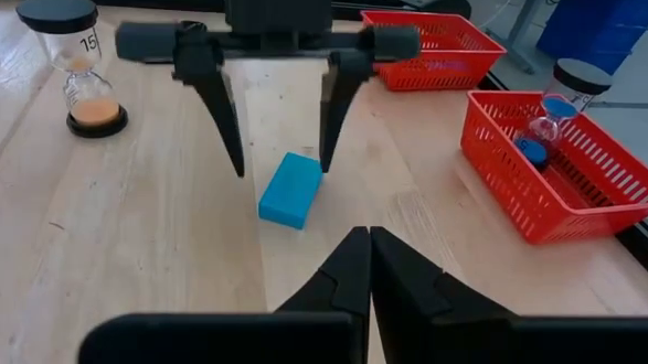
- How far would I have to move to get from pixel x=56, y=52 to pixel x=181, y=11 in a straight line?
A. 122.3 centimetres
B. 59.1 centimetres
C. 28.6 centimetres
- C
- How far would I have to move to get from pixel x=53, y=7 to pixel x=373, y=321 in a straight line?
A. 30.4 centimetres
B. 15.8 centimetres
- A
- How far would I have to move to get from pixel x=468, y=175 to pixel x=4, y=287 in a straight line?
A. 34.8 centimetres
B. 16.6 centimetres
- A
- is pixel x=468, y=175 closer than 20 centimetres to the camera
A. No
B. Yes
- A
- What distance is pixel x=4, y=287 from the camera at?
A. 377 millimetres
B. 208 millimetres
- B
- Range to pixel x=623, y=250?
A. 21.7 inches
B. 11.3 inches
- B
